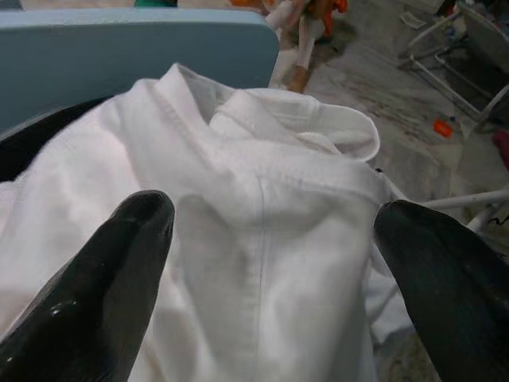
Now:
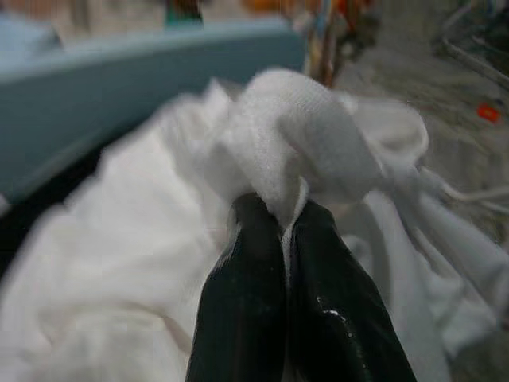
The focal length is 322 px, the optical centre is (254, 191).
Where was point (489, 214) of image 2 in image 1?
hidden
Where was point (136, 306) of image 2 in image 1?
hidden
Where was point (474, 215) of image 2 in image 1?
hidden
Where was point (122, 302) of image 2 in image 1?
hidden
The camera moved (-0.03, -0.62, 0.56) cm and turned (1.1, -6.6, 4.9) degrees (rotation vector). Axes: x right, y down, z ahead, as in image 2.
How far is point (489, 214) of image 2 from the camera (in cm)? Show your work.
In image 1: hidden, so can't triangulate
Depth by eye ≈ 89.5 cm
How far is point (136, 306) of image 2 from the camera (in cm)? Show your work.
In image 1: hidden, so can't triangulate
Depth by eye ≈ 10.8 cm
